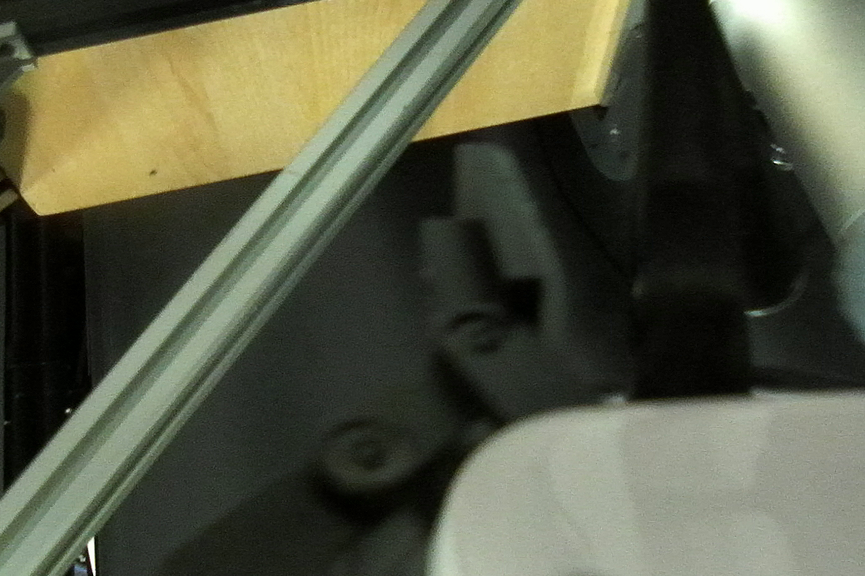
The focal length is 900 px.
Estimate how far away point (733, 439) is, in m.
0.080
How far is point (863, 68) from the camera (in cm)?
33.3
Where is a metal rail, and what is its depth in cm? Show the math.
Position in the image: (256, 252)
Endpoints: (209, 255), (274, 311)
Apparent size = √((274 − 209)² + (311 − 255)²) = 86 px
Physical size ≈ 2.6 cm
Depth = focal length × physical size ÷ apparent size = 900 × 2.6 ÷ 86 = 27.2 cm
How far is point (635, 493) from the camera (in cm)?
7.6
